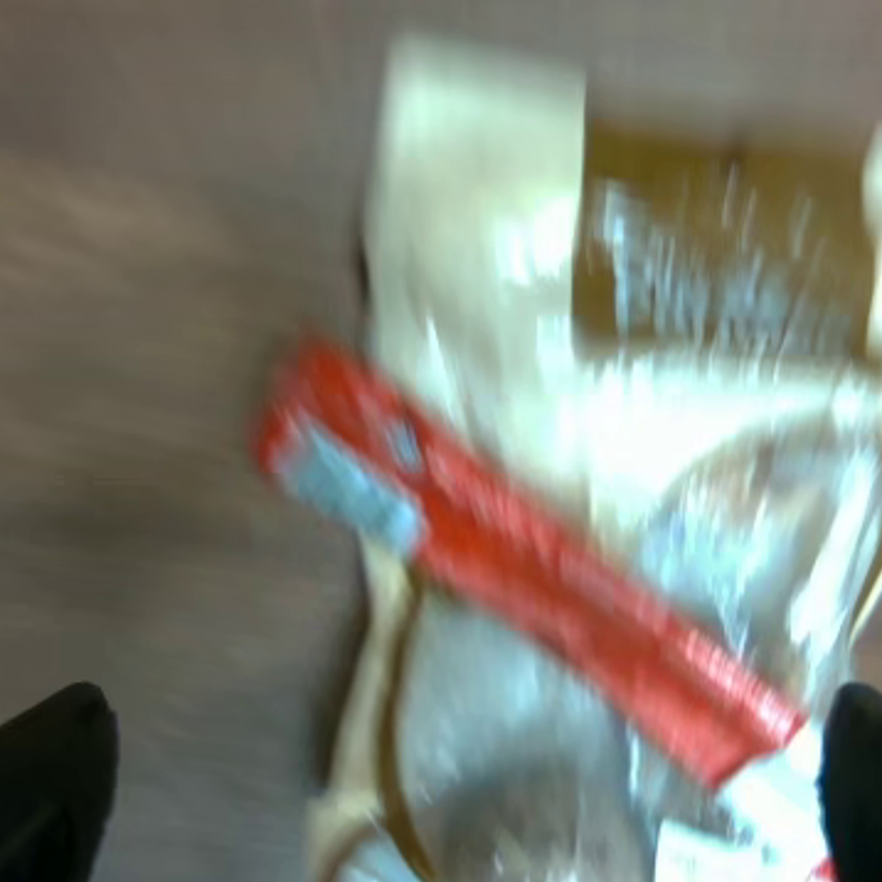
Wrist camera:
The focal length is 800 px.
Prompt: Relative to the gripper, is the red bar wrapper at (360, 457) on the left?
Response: yes

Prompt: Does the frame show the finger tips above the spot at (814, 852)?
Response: Yes.

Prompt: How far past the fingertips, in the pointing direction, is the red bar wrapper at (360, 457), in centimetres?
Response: The along-axis distance from the fingertips to the red bar wrapper at (360, 457) works out to 9.0 centimetres.

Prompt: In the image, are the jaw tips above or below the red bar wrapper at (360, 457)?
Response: The jaw tips appear below the red bar wrapper at (360, 457) in the image.

